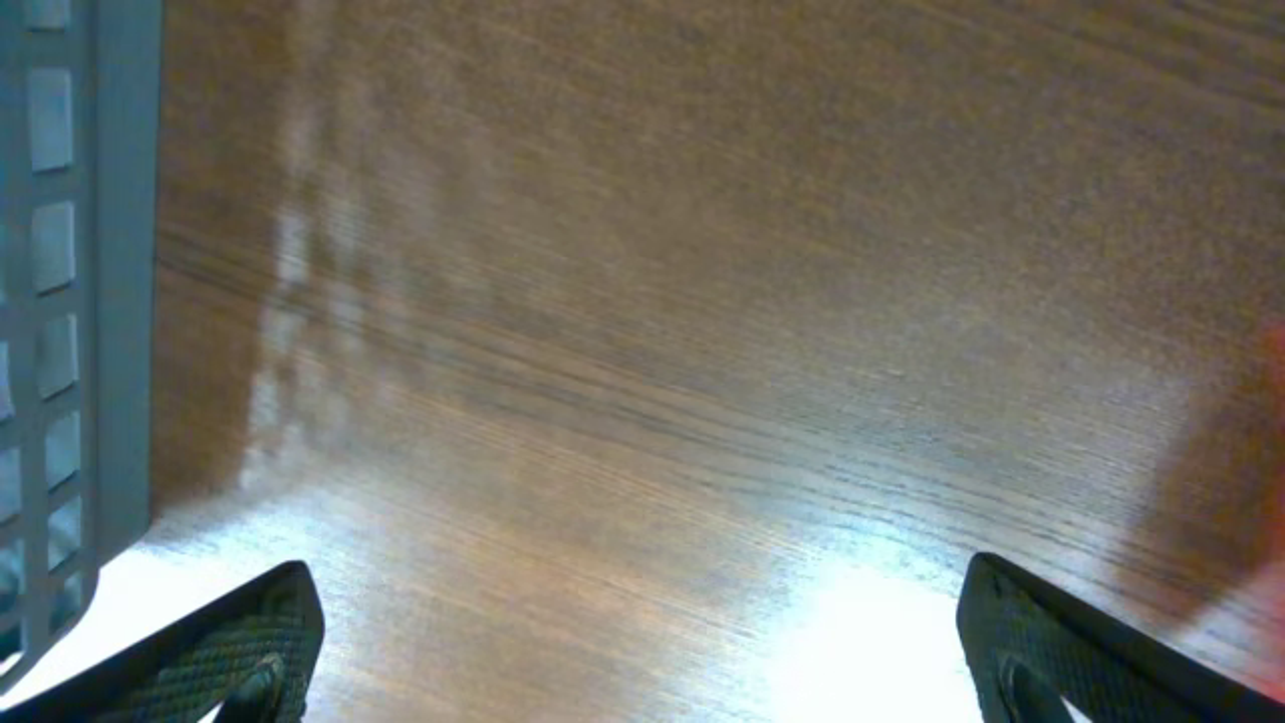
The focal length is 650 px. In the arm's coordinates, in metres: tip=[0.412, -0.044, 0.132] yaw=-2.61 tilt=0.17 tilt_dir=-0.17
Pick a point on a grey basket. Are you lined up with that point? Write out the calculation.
Grey basket: pixel (77, 43)
Where the gripper would land: (695, 324)
Offset right in the image ≈ -0.166 m
Offset up in the image ≈ 0.085 m
Image right, in the arm's axes = (cos(yaw), sin(yaw)) = (cos(-2.61), sin(-2.61)) = (-0.862, -0.507)
Image up, in the arm's axes = (-sin(yaw), cos(yaw)) = (0.507, -0.862)
Move = offset right × image right + offset up × image up = -0.166 × (-0.862, -0.507) + 0.085 × (0.507, -0.862) = (0.186, 0.011) m
Goal = tip + move = (0.412, -0.044) + (0.186, 0.011) = (0.598, -0.033) m
Distance to move = √(0.186² + 0.011²) = 0.186 m
Lined up (within 0.02 m)? 0.186 ≥ 0.02, so no
